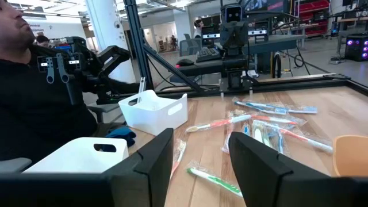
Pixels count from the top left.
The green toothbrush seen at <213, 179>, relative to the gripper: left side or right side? right
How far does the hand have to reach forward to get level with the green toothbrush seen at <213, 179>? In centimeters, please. 15.4
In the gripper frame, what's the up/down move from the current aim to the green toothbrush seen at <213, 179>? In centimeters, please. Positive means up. -17.3
